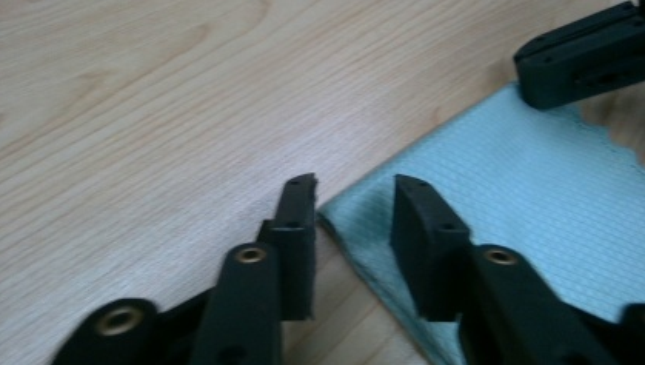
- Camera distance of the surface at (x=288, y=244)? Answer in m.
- approximately 0.072 m
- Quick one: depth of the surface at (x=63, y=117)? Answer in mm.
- approximately 119 mm
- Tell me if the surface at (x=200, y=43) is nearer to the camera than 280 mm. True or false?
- true
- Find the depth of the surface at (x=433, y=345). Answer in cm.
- approximately 9.1 cm
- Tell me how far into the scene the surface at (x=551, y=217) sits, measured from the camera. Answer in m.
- approximately 0.123 m
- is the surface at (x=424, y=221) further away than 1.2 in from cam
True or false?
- true
